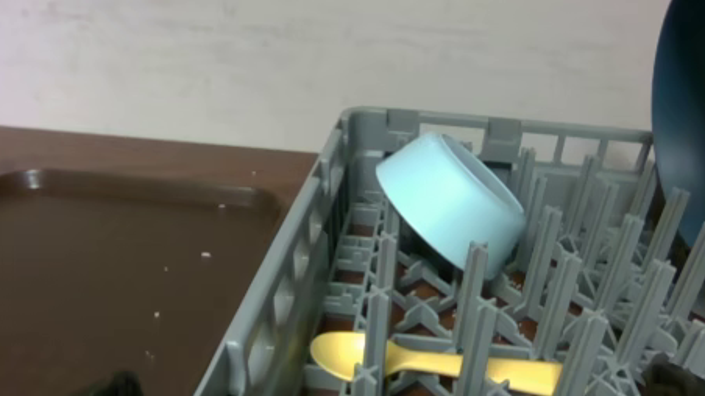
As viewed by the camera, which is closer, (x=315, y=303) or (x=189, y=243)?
(x=315, y=303)

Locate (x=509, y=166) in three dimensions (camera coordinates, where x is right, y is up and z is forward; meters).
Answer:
(0.152, 0.031, 0.483)

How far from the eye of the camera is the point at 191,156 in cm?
61.0

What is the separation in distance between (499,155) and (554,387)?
249 mm

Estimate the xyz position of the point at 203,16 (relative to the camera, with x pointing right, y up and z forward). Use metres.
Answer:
(-0.163, 0.200, 0.579)

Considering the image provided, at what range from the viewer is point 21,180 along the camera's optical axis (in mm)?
526

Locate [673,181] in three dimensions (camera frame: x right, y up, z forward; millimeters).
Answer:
(251, 13, 381)

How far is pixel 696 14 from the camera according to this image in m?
0.344

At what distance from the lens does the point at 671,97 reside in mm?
385

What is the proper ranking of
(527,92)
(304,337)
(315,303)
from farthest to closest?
1. (527,92)
2. (315,303)
3. (304,337)

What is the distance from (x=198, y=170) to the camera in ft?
1.888

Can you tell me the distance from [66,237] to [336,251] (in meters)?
0.233

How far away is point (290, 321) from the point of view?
0.903ft

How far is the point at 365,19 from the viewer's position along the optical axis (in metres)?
0.556

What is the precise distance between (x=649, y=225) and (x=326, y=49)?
37.6cm

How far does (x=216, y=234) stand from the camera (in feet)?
1.490

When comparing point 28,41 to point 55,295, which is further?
point 28,41

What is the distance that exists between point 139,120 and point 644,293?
0.585 meters

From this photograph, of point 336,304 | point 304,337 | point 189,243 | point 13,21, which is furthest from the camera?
point 13,21

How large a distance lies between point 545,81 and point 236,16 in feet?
1.143

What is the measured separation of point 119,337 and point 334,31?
38.1 centimetres

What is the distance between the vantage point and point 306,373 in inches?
11.79

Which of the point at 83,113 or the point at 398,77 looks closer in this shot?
the point at 398,77
